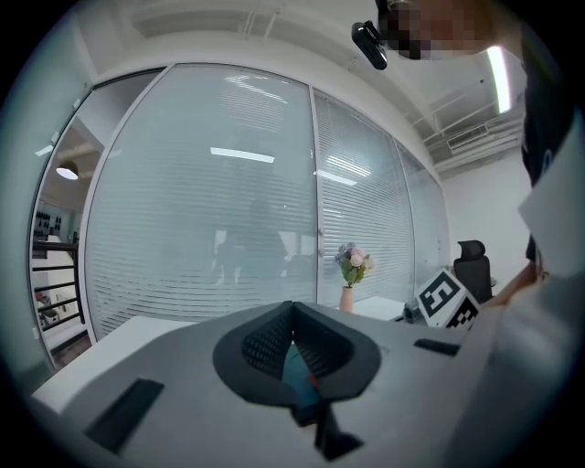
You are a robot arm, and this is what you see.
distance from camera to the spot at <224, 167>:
524 mm.
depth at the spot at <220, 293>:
476 mm.
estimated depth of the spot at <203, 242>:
473 mm.
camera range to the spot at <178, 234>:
439 mm.
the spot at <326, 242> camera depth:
664 mm.
